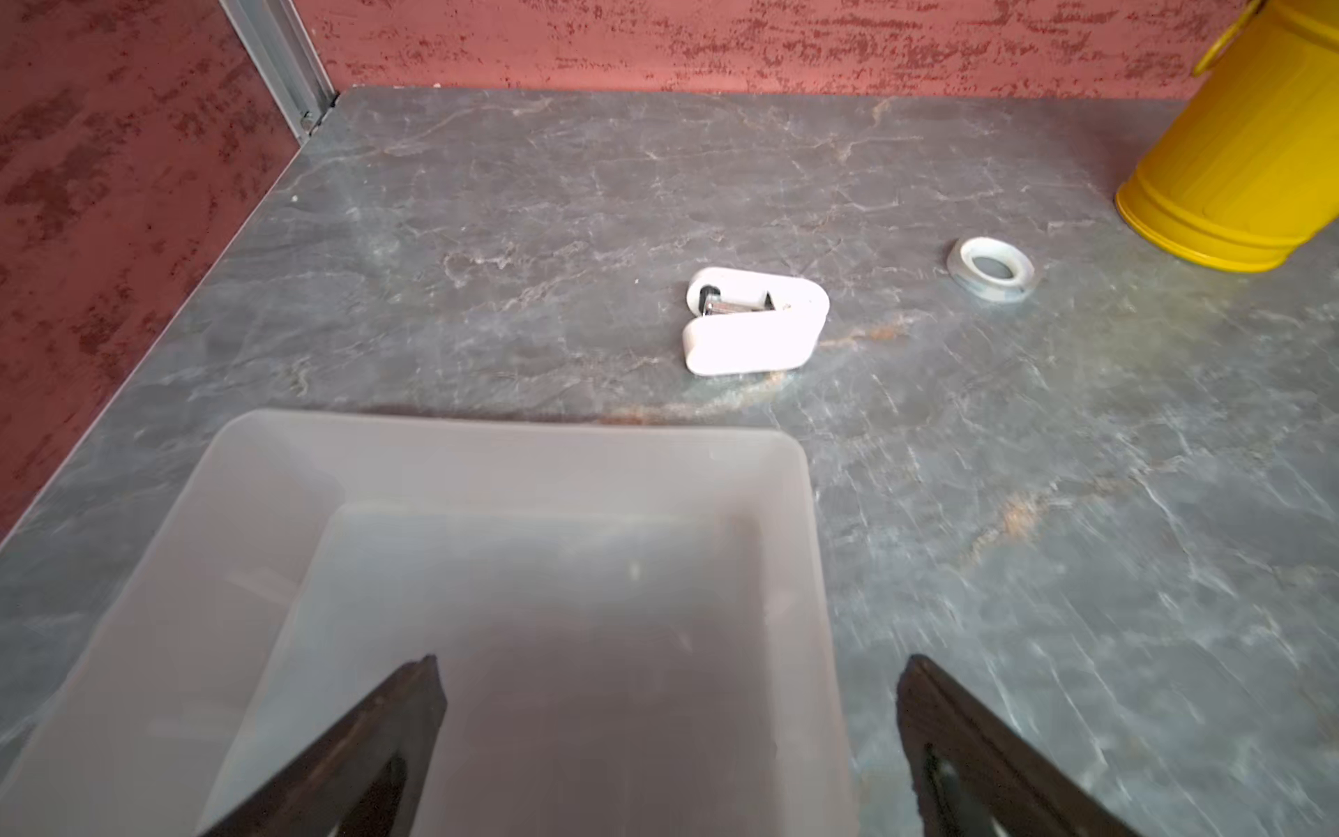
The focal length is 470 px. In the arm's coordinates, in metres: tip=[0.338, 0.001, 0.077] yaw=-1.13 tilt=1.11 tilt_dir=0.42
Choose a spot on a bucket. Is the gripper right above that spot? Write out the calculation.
Bucket: at (1220, 190)
Where the gripper would land: (659, 719)
Gap right in the picture ~ 0.313 m
Gap up in the picture ~ 0.232 m
Picture right, in the arm's axes = (cos(yaw), sin(yaw)) = (cos(-1.13), sin(-1.13)) = (0.427, -0.904)
Picture up, in the arm's axes = (-sin(yaw), cos(yaw)) = (0.904, 0.427)
Move = gap right * picture right + gap up * picture up = 0.313 * (0.427, -0.904) + 0.232 * (0.904, 0.427) = (0.343, -0.184) m
New position = tip + move = (0.338, 0.001) + (0.343, -0.184) = (0.681, -0.183) m
Distance to move = sqrt(0.343**2 + (-0.184)**2) = 0.389 m
Lined up (within 0.02 m)? 0.389 >= 0.02, so no
